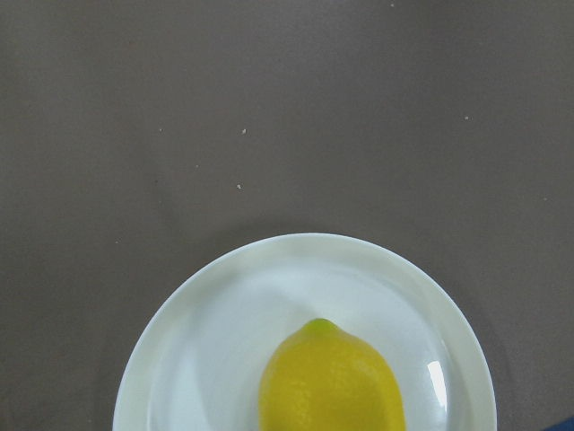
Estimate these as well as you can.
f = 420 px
The z-distance from the camera to pixel (379, 50) is 224 mm.
The camera depth at pixel (347, 144) is 218 mm.
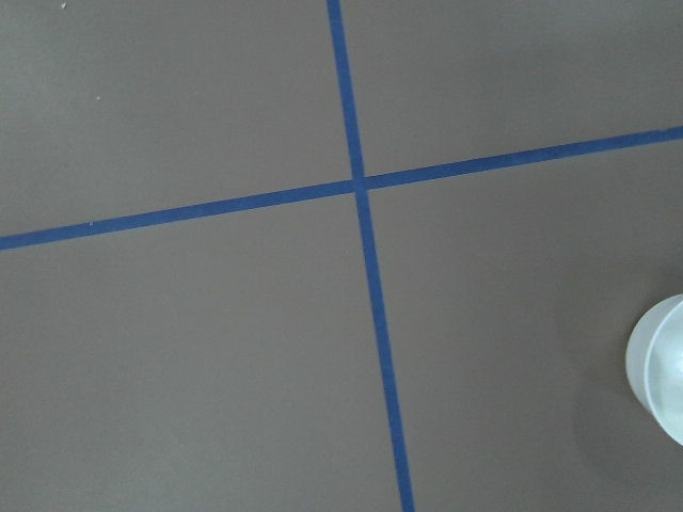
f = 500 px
The z-distance from the camera to pixel (76, 66) is 362 mm.
The camera depth at pixel (6, 413) is 356 mm.
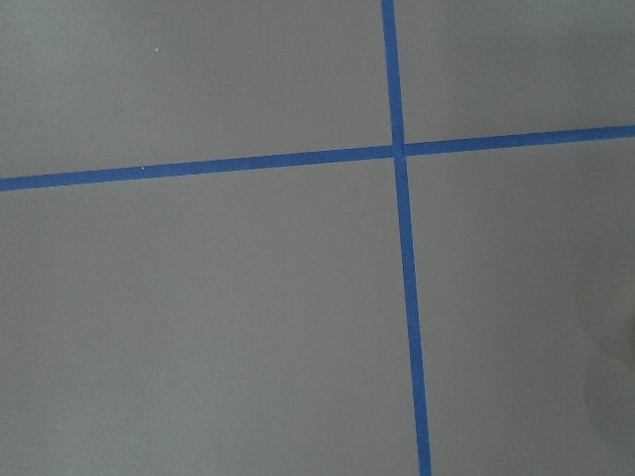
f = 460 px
The z-distance from the camera to pixel (265, 322) is 374 mm.
The camera depth at pixel (432, 102) is 369 mm.
